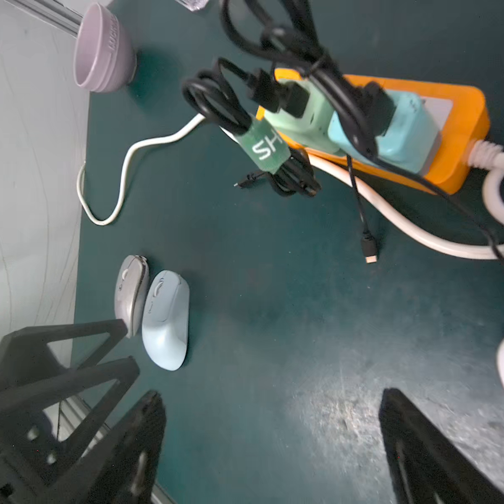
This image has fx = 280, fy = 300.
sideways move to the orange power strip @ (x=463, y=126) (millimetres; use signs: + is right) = 101
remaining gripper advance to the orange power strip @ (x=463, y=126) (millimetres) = 96
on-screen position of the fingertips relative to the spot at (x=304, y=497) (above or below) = above
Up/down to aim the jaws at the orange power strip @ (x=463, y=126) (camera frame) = up
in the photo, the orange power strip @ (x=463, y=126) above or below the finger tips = above
